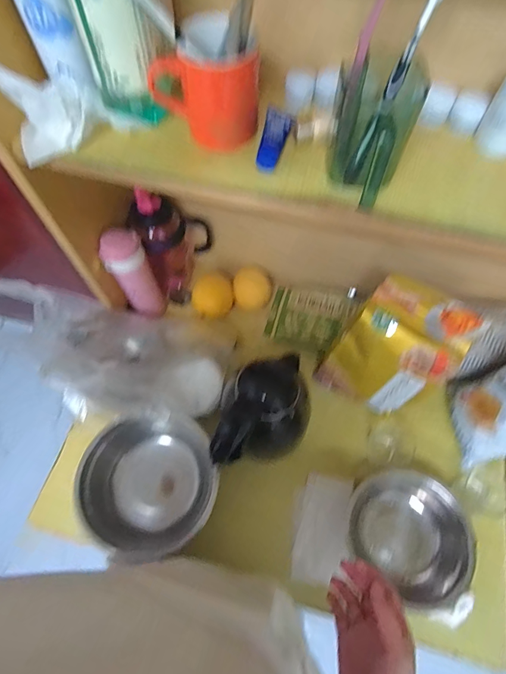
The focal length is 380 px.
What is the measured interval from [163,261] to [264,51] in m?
0.408

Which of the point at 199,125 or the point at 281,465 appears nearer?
the point at 199,125

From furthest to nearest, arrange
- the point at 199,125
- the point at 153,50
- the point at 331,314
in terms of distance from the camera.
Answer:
the point at 331,314 > the point at 199,125 > the point at 153,50

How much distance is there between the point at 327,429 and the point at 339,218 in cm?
42.6

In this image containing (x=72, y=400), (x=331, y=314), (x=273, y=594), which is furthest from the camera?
(x=331, y=314)

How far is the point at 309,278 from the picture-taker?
880 millimetres

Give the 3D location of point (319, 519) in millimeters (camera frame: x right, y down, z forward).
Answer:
(117, 324, 667)

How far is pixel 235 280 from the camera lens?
32.10 inches

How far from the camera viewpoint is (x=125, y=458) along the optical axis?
700 mm

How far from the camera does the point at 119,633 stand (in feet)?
0.714

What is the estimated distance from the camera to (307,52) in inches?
17.61

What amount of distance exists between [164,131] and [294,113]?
160 millimetres

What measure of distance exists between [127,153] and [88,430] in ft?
1.665

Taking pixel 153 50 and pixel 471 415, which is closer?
pixel 153 50

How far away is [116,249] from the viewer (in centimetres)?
64.2

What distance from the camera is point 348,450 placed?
698mm

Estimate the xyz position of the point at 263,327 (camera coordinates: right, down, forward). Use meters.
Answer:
(0.023, -0.021, 0.821)

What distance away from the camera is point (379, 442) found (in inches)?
27.68

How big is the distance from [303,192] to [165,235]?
0.385m

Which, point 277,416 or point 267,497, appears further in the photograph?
point 267,497

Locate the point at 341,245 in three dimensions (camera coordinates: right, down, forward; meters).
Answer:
(0.197, -0.204, 0.834)

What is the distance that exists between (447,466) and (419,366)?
0.797 feet

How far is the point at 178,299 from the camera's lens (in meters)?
0.887
